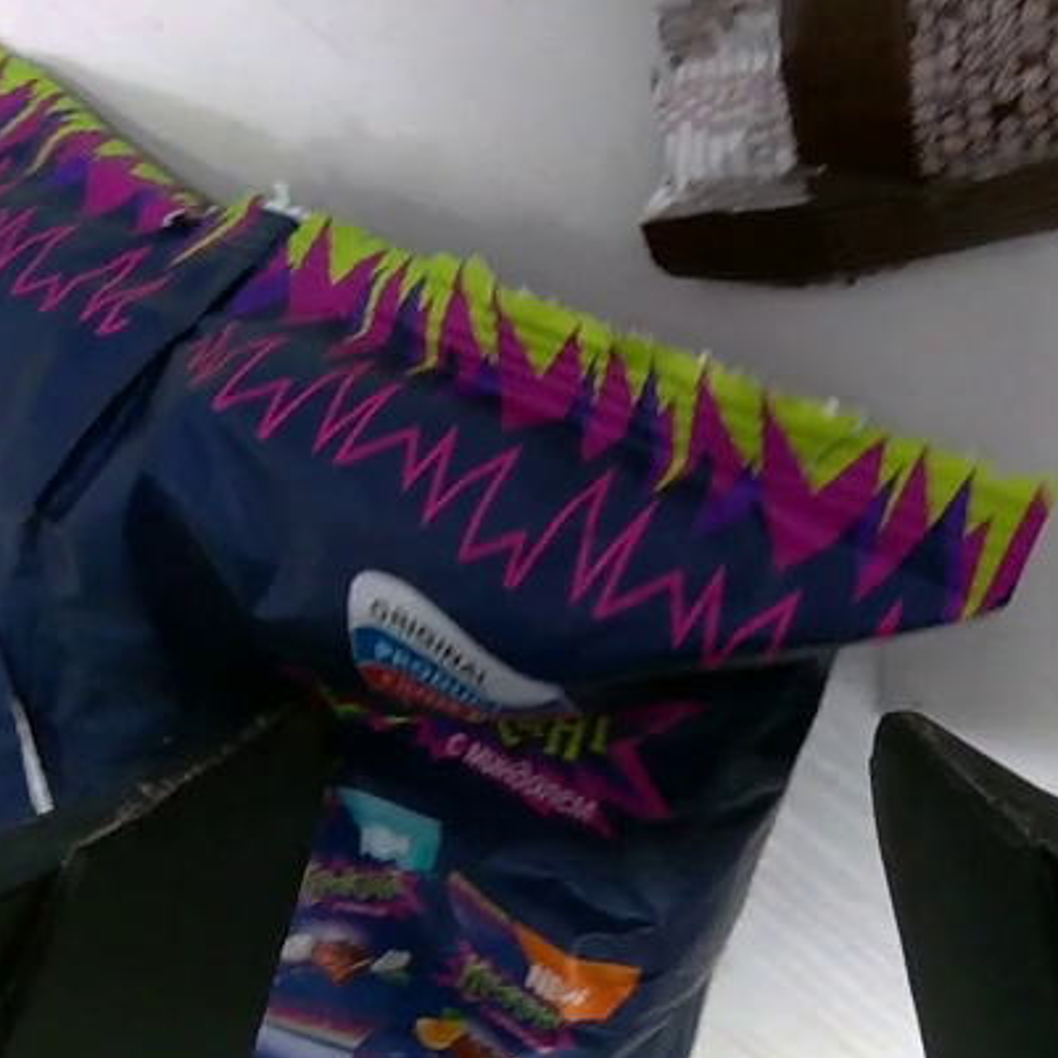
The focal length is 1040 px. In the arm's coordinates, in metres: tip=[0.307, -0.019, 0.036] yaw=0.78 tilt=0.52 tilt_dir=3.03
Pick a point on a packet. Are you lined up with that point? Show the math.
Packet: at (6, 265)
Spot straight below the gripper: (591, 733)
Offset right in the image ≈ -0.088 m
Offset up in the image ≈ 0.060 m
Image right, in the arm's axes = (cos(yaw), sin(yaw)) = (cos(0.78), sin(0.78)) = (0.711, 0.703)
Image up, in the arm's axes = (-sin(yaw), cos(yaw)) = (-0.703, 0.711)
Move = offset right * image right + offset up * image up = -0.088 * (0.711, 0.703) + 0.060 * (-0.703, 0.711) = (-0.105, -0.019) m
New position = tip + move = (0.307, -0.019) + (-0.105, -0.019) = (0.202, -0.038) m
Distance to move = sqrt((-0.105)^2 + (-0.019)^2) = 0.107 m
Lined up (within 0.02 m)? 0.107 >= 0.02, so no
